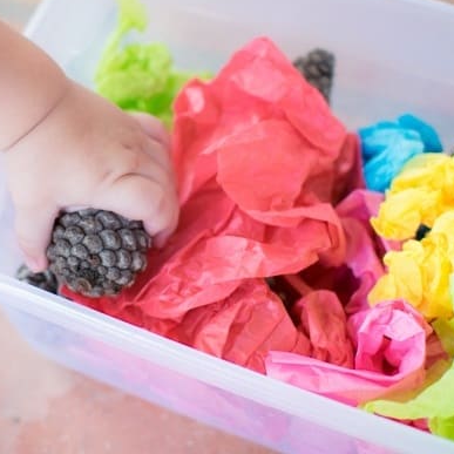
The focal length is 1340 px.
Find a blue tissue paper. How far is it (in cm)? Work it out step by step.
Pixel: (394, 148)
Edges: (363, 171), (427, 123)
Size in the image = sqrt((427 - 363)^2 + (171 - 123)^2) = 80 px
Actual size: about 3.5 cm
Distance from the camera = focal length * actual size / size in the image = 1340 * 3.5 / 80 = 58.6 cm
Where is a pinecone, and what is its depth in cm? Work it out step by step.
Pixel: (97, 251)
Edges: (47, 250), (146, 252)
Size in the image = sqrt((146 - 47)^2 + (252 - 250)^2) = 99 px
Actual size: about 3.7 cm
Distance from the camera = focal length * actual size / size in the image = 1340 * 3.7 / 99 = 50.1 cm
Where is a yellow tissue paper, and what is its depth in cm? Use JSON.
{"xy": [436, 185], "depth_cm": 53.8}
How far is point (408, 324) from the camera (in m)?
0.501
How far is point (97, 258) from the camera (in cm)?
50.4
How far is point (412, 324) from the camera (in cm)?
50.0
